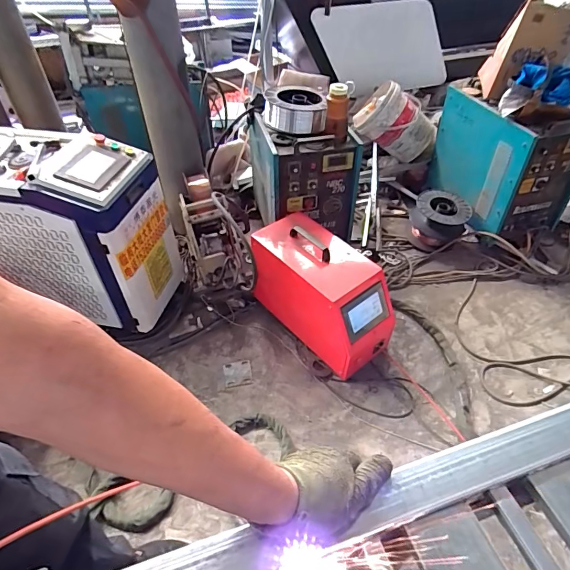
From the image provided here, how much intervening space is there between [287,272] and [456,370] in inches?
29.72

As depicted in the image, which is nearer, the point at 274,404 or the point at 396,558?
the point at 396,558

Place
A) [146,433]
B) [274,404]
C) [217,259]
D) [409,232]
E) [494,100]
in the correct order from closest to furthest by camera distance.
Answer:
[146,433], [274,404], [217,259], [494,100], [409,232]

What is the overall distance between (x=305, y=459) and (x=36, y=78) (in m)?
2.35

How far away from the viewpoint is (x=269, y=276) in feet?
5.50

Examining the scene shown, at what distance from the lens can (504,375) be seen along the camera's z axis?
157.6cm

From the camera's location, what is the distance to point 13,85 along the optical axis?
1996 millimetres

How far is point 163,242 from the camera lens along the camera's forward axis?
1.63 m

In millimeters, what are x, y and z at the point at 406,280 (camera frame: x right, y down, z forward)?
(577, -21, 1950)

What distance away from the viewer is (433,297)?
6.159 ft

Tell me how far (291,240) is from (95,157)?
28.74 inches

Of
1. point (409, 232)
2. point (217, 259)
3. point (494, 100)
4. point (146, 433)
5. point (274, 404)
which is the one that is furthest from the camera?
point (409, 232)

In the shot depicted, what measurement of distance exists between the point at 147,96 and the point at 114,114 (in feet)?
1.43

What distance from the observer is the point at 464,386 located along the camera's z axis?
1.51 m

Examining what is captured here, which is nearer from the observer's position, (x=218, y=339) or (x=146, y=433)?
(x=146, y=433)

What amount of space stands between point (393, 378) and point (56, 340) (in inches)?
56.95

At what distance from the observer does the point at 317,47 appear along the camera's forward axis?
2.48 meters

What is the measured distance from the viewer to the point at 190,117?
176.3 cm

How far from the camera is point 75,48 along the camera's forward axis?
1.90m

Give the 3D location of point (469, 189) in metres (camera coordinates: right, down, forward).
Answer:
(0.969, -0.500, 2.167)

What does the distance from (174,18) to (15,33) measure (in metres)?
0.86

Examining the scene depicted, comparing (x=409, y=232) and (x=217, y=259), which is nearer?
(x=217, y=259)

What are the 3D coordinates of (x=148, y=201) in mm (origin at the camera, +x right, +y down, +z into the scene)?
(-500, -304, 1509)
